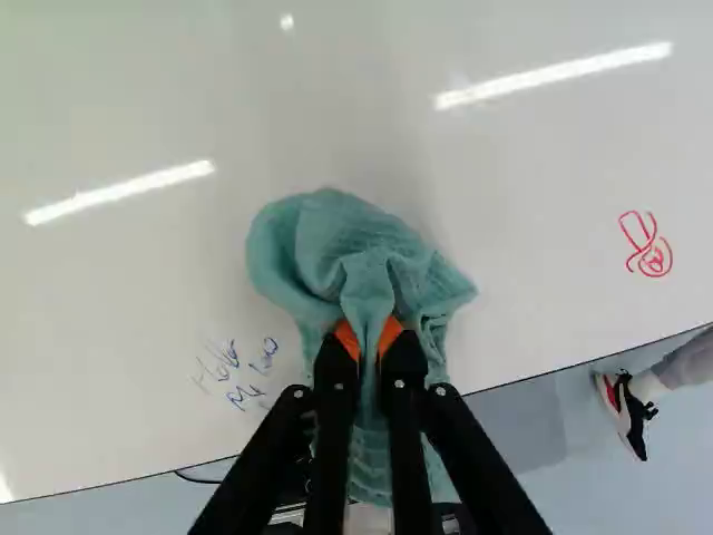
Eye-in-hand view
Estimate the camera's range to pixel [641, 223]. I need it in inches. around 8.4 inches
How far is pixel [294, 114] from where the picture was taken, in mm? around 202 millimeters
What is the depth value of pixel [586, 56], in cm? around 19.8 centimeters
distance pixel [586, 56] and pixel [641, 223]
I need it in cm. around 14.0 centimeters
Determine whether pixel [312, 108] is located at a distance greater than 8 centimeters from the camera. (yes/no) yes
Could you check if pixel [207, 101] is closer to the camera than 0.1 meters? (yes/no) no
